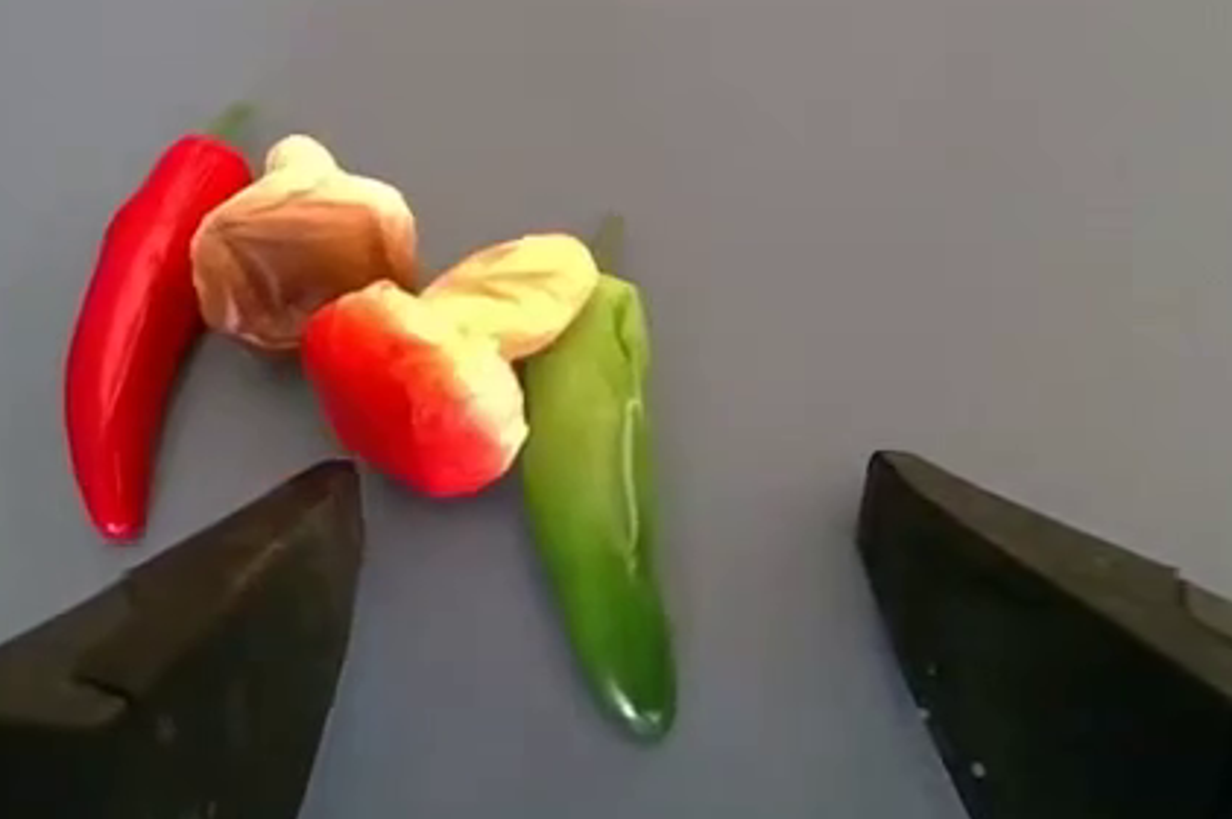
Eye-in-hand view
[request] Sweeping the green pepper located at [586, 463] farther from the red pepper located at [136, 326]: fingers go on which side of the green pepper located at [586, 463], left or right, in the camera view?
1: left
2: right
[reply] 1
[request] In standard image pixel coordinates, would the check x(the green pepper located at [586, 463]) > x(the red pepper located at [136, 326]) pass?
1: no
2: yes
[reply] 2
